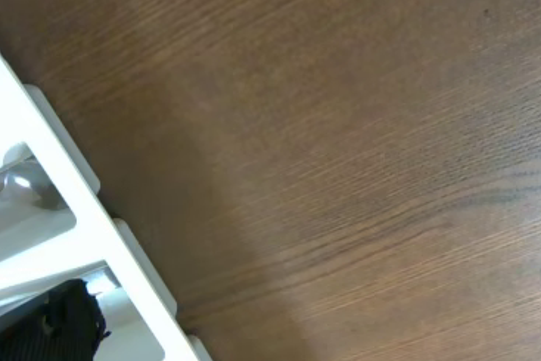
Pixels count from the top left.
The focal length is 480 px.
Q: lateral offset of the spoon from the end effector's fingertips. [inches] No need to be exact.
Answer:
9 inches to the left
